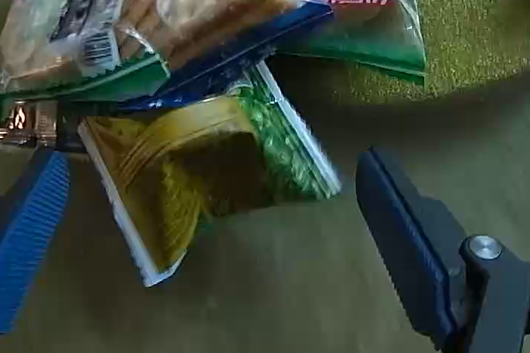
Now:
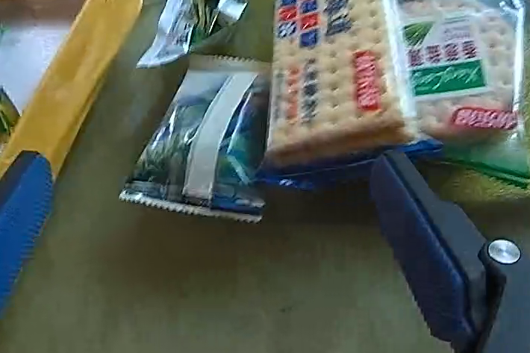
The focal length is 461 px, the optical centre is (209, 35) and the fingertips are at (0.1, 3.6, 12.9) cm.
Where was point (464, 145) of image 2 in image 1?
[335, 30]
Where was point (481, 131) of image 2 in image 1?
[352, 10]
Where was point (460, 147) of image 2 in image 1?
[330, 33]
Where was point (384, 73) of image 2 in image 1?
out of view
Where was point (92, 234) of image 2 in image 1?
out of view
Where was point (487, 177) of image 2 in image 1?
[370, 70]
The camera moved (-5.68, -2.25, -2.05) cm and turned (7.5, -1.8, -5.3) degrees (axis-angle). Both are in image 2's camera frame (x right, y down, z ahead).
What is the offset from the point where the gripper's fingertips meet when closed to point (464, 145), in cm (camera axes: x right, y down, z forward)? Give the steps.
Same point in image 1: (335, 30)
Lens distortion: too large to triangulate
Depth: about 15.2 cm
Right of the camera: about 9.7 cm
Down from the camera: about 4.2 cm
Offset = (right, down, depth) - fingertips = (9.7, 4.2, 15.2) - (0.1, 3.6, 12.9) = (9.6, 0.6, 2.3) cm
Would closing now pinch that exact spot? no
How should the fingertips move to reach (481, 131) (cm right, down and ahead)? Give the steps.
Same point in image 1: (352, 10)
Lens distortion: too large to triangulate
Depth: about 14.8 cm
Right of the camera: about 10.2 cm
Down from the camera: about 3.6 cm
Offset = (right, down, depth) - fingertips = (10.2, 3.6, 14.8) - (0.1, 3.6, 12.9) = (10.1, 0.0, 1.9) cm
Would closing now pinch that exact spot? no
